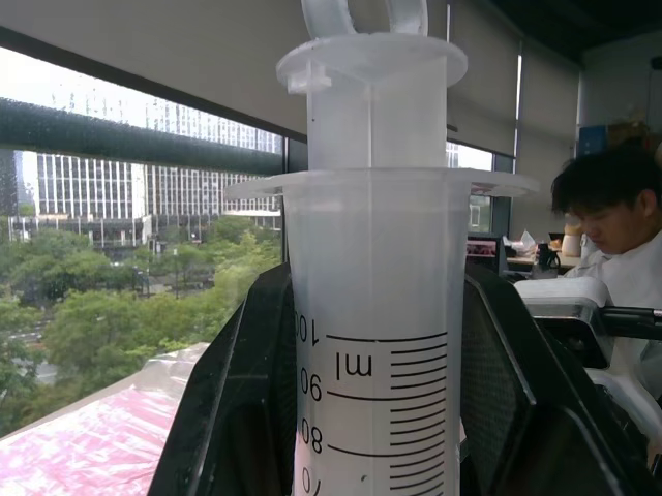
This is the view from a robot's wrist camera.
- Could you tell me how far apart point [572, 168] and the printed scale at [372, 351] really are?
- 102.1 centimetres
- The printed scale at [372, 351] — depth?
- 7.3 centimetres
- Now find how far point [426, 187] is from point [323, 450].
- 5.4 centimetres
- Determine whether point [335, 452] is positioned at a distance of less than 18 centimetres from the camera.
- yes
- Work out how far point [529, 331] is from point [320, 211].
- 4.1 centimetres
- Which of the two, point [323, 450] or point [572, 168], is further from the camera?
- point [572, 168]
